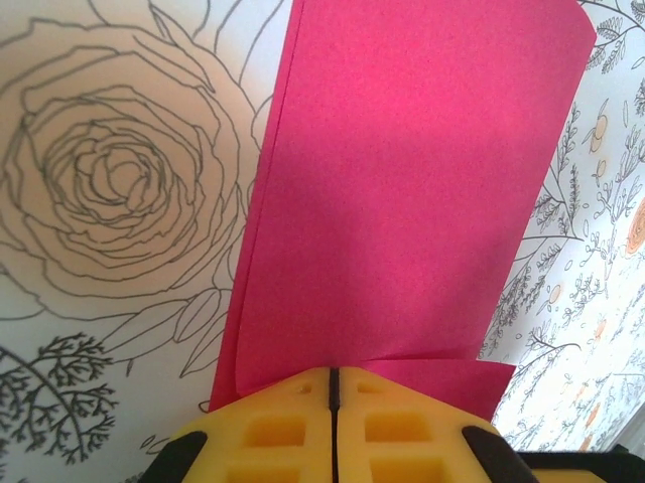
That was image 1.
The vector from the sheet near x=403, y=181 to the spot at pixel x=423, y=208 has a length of 1 centimetre.
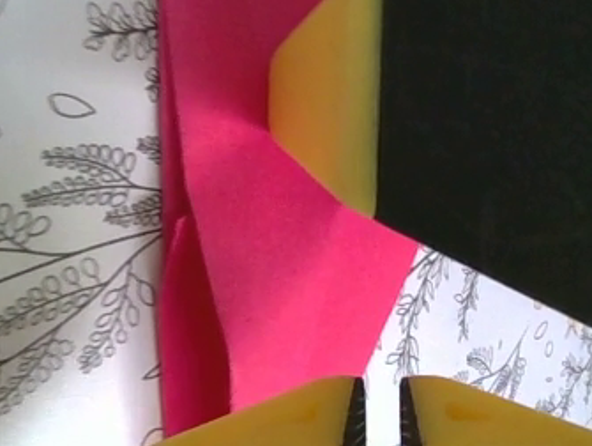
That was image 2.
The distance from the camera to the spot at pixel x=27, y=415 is 11 centimetres.
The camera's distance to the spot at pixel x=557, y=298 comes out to 8 centimetres.
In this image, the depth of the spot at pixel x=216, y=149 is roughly 12 centimetres.
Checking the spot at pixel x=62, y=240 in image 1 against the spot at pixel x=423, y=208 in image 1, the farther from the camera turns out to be the spot at pixel x=423, y=208 in image 1.
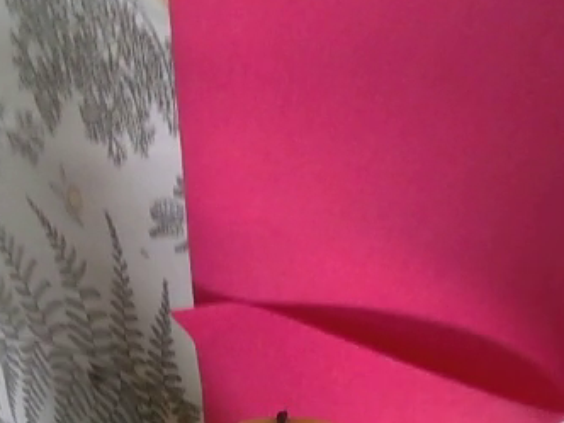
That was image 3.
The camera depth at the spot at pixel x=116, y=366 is 20 centimetres.
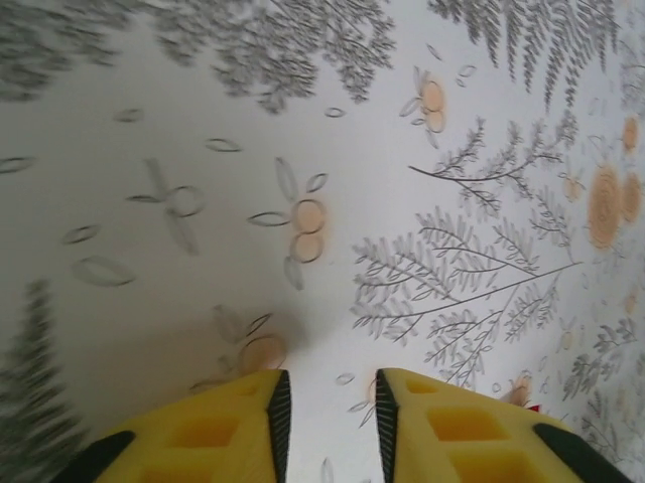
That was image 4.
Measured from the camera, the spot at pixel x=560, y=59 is 18 centimetres away.
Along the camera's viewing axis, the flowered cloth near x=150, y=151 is 8 centimetres out.
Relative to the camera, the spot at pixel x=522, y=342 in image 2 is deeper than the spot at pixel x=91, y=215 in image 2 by 12 centimetres.
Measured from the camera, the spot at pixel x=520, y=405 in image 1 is 19 centimetres away.
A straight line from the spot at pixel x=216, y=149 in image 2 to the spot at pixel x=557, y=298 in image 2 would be 7 centimetres long.
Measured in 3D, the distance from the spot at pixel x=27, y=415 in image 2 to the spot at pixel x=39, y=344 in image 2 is 1 centimetre.
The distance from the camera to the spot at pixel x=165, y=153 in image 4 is 8 centimetres.
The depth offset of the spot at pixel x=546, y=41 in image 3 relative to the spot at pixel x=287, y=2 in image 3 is -3 centimetres.
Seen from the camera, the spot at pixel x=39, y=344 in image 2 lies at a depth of 11 centimetres.
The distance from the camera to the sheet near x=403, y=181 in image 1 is 9 centimetres.
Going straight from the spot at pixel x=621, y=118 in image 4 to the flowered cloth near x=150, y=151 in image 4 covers 26 centimetres.
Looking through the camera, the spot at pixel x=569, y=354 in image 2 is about 26 centimetres away.
